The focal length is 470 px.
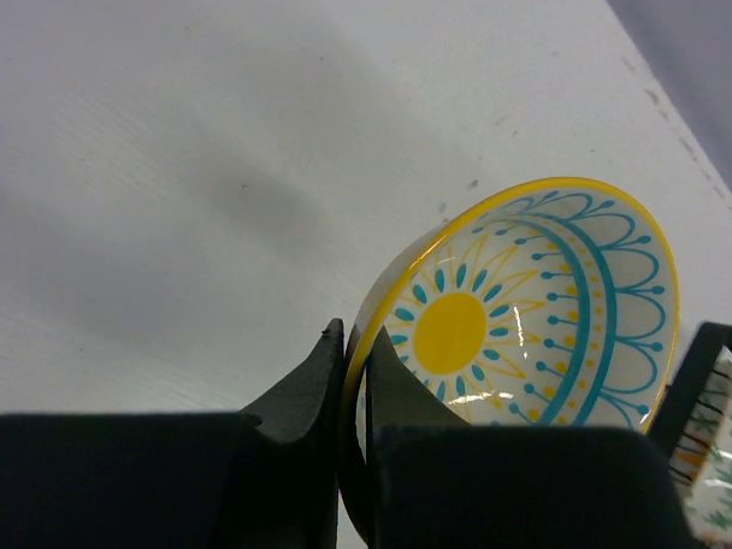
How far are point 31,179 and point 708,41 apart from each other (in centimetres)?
50.2

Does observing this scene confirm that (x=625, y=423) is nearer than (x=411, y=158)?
Yes

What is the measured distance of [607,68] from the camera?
39.1cm

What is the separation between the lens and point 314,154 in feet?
0.958

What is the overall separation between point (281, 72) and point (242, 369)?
0.179 m

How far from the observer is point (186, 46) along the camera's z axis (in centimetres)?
25.6

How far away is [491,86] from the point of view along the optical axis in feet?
1.123

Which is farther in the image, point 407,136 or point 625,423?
point 407,136

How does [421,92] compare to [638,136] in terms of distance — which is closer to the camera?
[421,92]

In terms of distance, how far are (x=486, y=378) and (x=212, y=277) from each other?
0.171 metres

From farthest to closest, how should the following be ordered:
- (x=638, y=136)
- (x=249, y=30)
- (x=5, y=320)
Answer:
1. (x=638, y=136)
2. (x=249, y=30)
3. (x=5, y=320)

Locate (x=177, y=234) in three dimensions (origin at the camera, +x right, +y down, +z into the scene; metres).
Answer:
(-0.105, -0.022, 0.264)

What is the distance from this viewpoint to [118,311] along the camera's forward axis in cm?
25.6

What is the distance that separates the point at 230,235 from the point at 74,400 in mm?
120

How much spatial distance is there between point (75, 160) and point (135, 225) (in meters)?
0.042

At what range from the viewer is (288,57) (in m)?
0.279

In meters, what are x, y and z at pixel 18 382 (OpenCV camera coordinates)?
(-0.176, 0.054, 0.240)

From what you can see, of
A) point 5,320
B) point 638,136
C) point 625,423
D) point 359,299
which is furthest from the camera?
point 638,136

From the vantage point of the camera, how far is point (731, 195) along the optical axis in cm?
49.2

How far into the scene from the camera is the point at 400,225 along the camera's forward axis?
32.2 cm

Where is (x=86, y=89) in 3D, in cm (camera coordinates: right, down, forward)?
(-14.1, -9.3, 23.9)

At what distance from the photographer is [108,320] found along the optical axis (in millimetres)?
254

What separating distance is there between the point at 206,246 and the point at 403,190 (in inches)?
5.26
